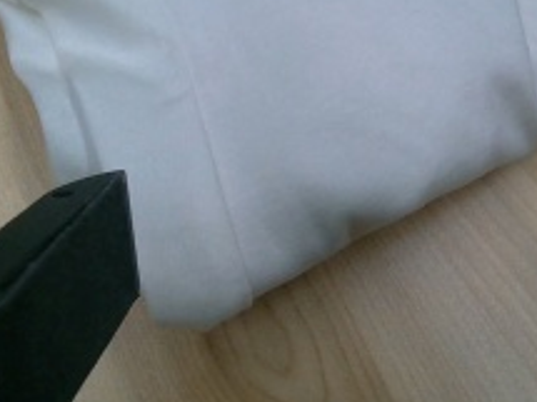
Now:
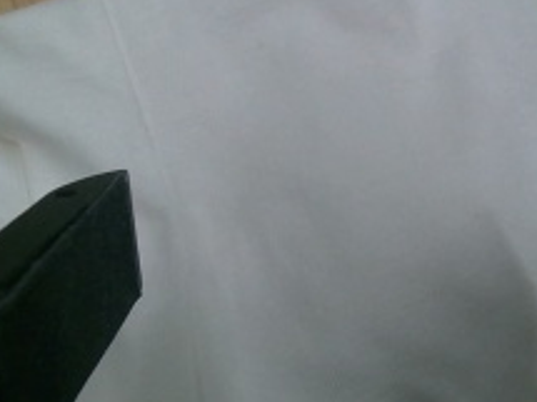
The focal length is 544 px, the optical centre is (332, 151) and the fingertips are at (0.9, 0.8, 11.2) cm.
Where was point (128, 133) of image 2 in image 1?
out of view
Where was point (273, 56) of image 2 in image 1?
out of view
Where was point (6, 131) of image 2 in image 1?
out of view
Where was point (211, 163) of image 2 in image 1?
[203, 0]
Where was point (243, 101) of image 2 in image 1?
out of view
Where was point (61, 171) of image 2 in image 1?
[79, 27]
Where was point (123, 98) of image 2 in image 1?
out of view
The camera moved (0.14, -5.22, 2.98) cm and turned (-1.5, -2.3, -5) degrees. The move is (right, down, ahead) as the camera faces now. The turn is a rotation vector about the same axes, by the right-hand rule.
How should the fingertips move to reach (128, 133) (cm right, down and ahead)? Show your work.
Same point in image 1: out of view, so can't triangulate
Depth: about 12.6 cm
Right of the camera = (x - centre x) * depth / focal length = (128 - 332) * 12.6 / 544 = -4.7 cm
Down from the camera = (y - centre y) * depth / focal length = (133 - 151) * 12.6 / 544 = -0.4 cm
From the fingertips = (right, down, depth) - fingertips = (-4.7, -0.4, 12.6) - (0.9, 0.8, 11.2) = (-5.6, -1.2, 1.4) cm
Would the fingertips close on that exact spot? no
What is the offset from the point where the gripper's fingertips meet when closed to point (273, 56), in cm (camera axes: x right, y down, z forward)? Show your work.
Same point in image 1: out of view, so can't triangulate
Depth: about 13.2 cm
Right of the camera = (x - centre x) * depth / focal length = (273 - 332) * 13.2 / 544 = -1.4 cm
Down from the camera = (y - centre y) * depth / focal length = (56 - 151) * 13.2 / 544 = -2.3 cm
From the fingertips = (right, down, depth) - fingertips = (-1.4, -2.3, 13.2) - (0.9, 0.8, 11.2) = (-2.3, -3.1, 2.0) cm
Would the fingertips close on that exact spot? no
